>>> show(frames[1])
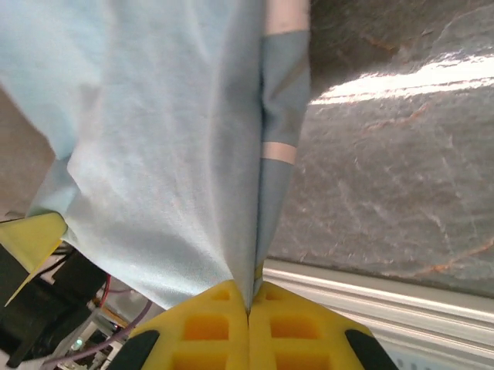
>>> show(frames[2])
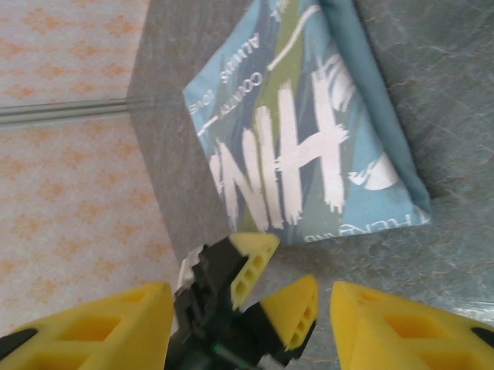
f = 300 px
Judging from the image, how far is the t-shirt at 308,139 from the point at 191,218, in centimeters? around 39.9 cm
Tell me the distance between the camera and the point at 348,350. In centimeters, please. around 7.8 cm
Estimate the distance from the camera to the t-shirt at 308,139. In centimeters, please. around 23.3 cm
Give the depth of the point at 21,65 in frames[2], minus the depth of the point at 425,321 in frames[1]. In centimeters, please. 37.0 cm
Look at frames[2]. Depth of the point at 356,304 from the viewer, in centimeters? around 7.4 cm
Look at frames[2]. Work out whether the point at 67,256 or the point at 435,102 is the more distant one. the point at 67,256
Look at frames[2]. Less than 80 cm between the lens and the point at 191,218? yes
